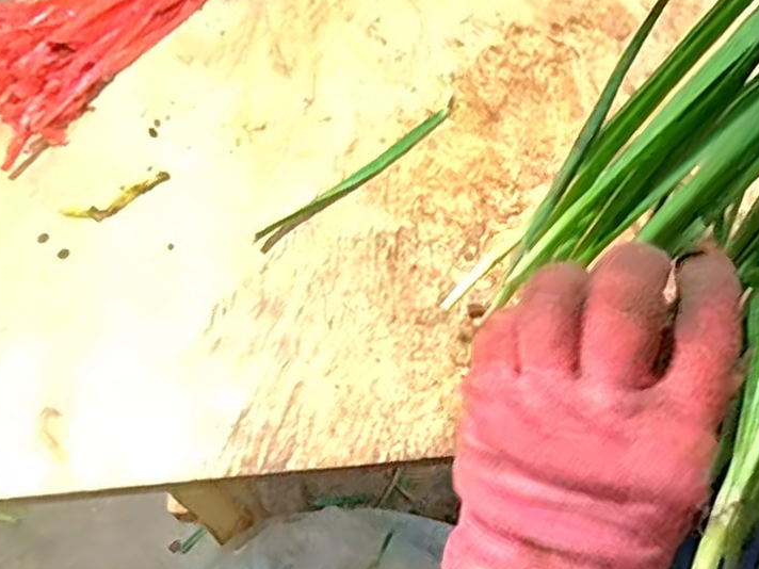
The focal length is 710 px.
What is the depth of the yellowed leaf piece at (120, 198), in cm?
38.6
